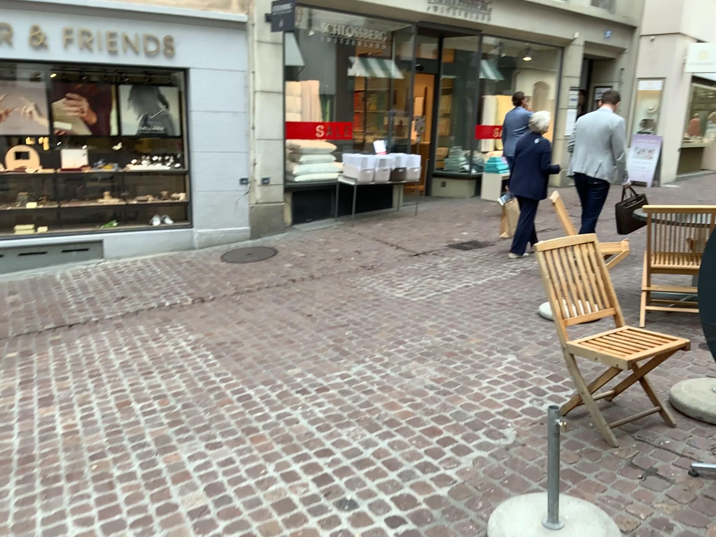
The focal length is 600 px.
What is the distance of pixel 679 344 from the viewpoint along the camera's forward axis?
283cm

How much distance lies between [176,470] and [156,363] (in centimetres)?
153

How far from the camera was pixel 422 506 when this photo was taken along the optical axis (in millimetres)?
2398

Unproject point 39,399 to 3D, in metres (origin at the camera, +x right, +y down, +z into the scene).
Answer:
(-1.93, 0.81, 3.69)

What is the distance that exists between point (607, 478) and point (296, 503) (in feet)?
4.24

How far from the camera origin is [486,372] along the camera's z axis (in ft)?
12.0

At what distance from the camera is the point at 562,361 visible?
3.78 meters

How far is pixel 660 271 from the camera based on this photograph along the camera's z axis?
14.1ft

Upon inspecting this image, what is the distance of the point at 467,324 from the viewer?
4.57 metres

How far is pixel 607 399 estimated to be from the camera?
10.1 ft

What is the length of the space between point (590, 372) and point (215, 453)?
219 centimetres

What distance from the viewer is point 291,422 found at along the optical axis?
3.19 metres

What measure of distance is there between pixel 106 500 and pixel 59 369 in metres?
1.90

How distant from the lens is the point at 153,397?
3631 mm

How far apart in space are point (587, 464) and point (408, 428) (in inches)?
33.8

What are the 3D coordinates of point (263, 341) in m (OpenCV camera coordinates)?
(-0.67, 0.55, 4.51)

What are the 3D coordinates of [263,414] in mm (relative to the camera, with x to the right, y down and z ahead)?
(-493, 803, 3307)

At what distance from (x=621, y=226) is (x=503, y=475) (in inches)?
102
